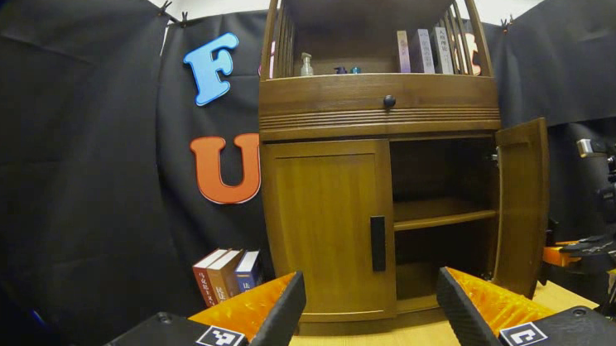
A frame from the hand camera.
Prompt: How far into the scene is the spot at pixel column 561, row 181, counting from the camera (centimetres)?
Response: around 75.3 centimetres

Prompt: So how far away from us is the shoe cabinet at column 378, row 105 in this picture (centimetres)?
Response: around 50.1 centimetres

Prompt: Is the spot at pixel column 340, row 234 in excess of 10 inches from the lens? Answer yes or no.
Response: yes

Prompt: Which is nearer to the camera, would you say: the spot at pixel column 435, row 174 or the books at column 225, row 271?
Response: the books at column 225, row 271

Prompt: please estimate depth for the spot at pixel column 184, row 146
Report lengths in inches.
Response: around 38.3 inches

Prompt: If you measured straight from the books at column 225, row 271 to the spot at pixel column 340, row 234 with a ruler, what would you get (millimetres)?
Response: around 299 millimetres

